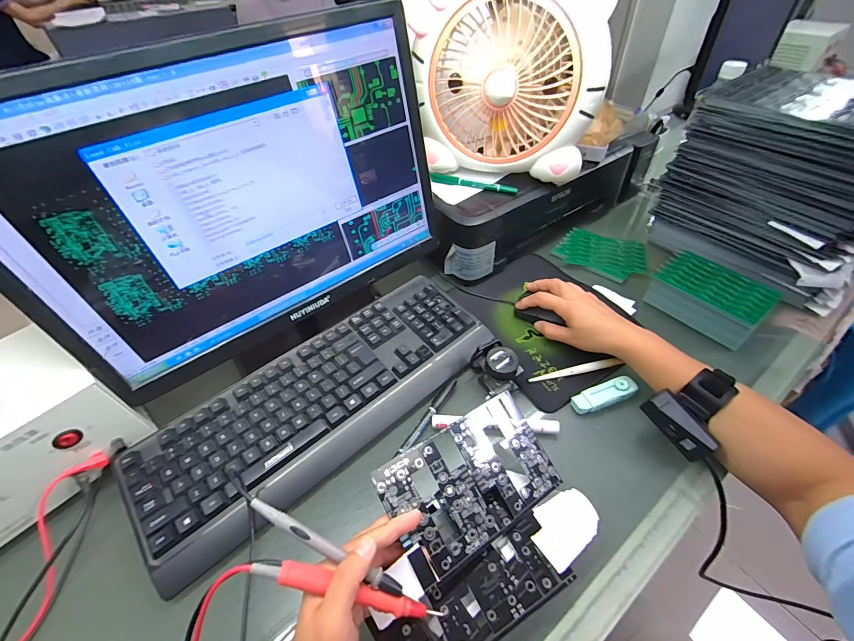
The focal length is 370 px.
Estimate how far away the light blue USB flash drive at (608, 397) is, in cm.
43.5
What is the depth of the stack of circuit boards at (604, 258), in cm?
61.8
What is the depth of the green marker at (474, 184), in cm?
56.4
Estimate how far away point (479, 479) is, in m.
0.34
